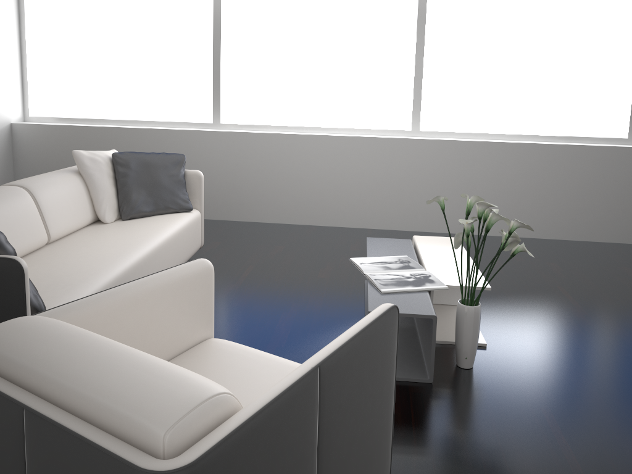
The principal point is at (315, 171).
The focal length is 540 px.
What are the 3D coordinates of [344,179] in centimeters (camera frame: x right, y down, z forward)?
(27, 7, 511)

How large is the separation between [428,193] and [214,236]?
198cm

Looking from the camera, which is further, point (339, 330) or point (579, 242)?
point (579, 242)

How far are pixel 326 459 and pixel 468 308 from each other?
1387 millimetres

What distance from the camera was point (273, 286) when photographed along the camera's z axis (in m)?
3.53

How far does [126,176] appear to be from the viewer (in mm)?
3731

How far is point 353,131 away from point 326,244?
123cm

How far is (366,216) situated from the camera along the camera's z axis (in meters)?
5.13

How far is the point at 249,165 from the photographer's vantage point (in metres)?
5.20

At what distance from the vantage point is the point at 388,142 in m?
5.01

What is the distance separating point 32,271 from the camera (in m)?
2.59

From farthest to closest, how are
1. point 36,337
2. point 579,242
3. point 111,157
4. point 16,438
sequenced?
point 579,242 > point 111,157 > point 36,337 > point 16,438

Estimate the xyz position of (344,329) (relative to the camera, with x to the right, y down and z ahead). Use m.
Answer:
(0.15, 0.85, 2.92)

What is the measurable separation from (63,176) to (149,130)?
1.93 meters

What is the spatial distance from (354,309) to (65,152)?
3.65 metres

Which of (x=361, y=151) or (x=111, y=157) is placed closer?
(x=111, y=157)

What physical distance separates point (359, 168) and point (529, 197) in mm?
1563

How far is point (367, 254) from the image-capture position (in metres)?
3.22

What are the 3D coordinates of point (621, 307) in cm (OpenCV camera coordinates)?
(189, 84, 335)

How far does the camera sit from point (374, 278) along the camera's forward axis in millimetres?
2762

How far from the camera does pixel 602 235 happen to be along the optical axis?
4899 mm

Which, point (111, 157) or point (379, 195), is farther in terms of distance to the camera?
point (379, 195)

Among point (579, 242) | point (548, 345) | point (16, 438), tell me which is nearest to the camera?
point (16, 438)
